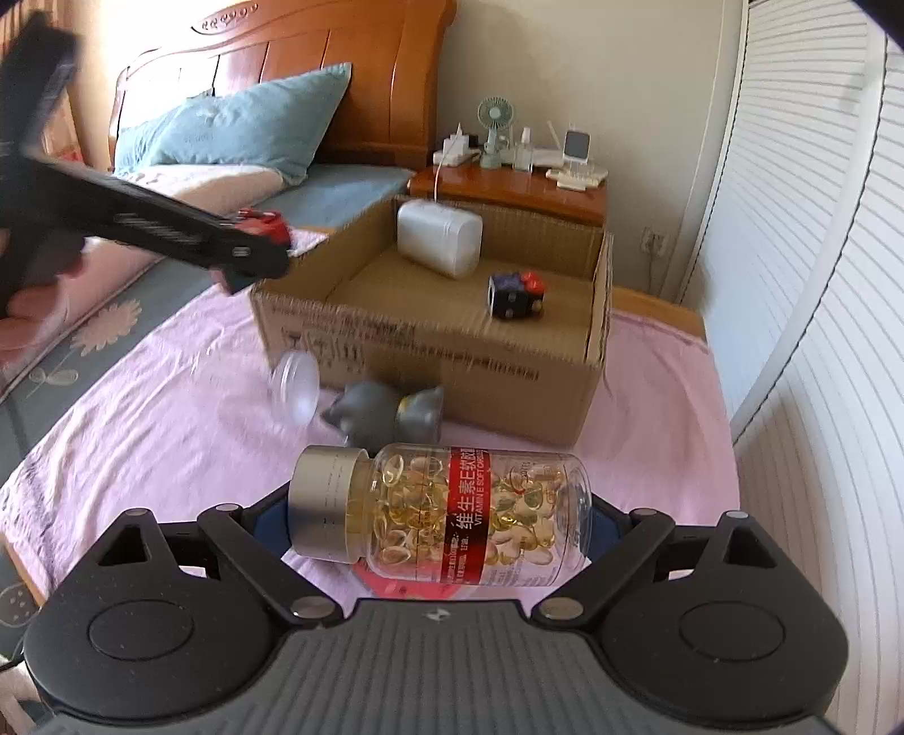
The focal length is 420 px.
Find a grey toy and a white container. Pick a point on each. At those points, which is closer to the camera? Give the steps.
Grey toy: pixel (374, 414), depth ≈ 25.2 cm
White container: pixel (440, 238), depth ≈ 40.1 cm
Depths: 25.2 < 40.1
Closer: grey toy
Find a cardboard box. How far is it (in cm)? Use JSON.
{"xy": [409, 325], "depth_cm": 25.1}
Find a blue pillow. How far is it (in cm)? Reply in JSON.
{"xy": [274, 123], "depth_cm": 89.3}
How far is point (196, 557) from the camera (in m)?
0.07
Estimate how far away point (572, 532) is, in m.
0.10
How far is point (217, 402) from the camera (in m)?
0.31
